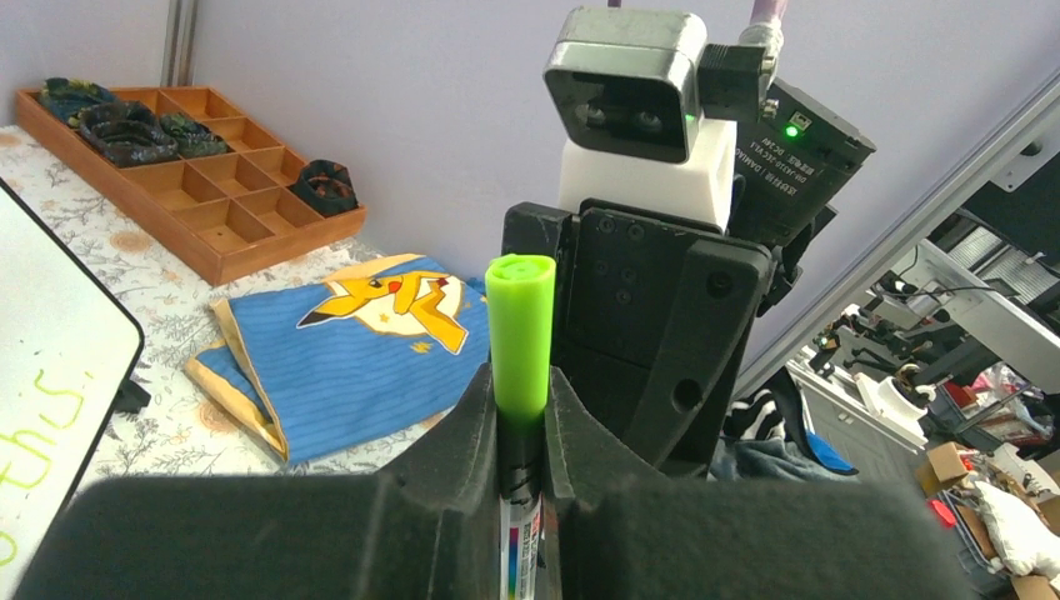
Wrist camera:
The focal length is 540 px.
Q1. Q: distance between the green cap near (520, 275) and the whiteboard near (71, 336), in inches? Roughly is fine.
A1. 19 in

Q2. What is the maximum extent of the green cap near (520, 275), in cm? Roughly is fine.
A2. 3 cm

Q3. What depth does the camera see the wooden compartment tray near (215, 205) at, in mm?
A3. 683 mm

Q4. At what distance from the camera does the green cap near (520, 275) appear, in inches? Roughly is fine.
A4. 4 in

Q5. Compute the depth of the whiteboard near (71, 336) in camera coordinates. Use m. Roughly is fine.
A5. 0.42 m

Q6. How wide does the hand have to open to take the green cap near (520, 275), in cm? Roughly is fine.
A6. 1 cm

